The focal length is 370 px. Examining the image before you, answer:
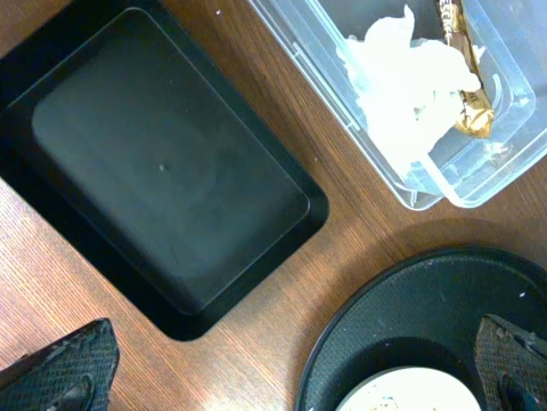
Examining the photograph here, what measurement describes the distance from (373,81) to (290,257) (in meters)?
0.18

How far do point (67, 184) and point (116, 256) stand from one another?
0.08m

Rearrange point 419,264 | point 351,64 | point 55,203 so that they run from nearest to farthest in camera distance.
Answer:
point 351,64
point 55,203
point 419,264

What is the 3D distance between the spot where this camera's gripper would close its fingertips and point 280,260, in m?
0.26

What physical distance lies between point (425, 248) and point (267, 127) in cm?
21.1

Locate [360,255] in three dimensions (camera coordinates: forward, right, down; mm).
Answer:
(381, 91, 52)

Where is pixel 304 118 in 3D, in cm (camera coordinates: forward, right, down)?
(36.5, 3.1, -8.6)

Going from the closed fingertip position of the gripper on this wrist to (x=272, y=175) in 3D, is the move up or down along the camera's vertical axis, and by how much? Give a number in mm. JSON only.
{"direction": "up", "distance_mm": 64}

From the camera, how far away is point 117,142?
0.35 meters

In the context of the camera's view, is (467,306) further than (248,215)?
Yes

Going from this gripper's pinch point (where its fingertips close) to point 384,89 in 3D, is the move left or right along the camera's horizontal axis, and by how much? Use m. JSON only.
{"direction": "right", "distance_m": 0.091}

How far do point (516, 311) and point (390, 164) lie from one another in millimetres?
229

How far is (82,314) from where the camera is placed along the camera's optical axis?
0.36 metres

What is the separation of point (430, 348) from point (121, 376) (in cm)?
32.0

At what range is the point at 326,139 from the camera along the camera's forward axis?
1.210ft

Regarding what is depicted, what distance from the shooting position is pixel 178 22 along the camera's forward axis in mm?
333

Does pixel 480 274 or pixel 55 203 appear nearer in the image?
pixel 55 203

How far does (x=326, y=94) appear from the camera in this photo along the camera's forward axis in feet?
1.19

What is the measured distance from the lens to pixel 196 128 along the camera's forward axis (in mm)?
354

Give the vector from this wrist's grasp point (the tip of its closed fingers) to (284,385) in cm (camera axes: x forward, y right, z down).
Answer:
(28.8, 0.6, 15.3)

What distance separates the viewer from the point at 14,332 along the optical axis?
353mm

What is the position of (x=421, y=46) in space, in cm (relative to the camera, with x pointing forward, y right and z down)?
(33.1, 13.6, -14.6)

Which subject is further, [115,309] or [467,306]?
[467,306]

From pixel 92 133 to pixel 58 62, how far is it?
2.60 inches

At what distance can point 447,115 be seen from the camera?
13.77 inches

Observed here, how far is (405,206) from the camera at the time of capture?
1.254 feet

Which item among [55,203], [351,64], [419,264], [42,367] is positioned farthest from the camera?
[419,264]
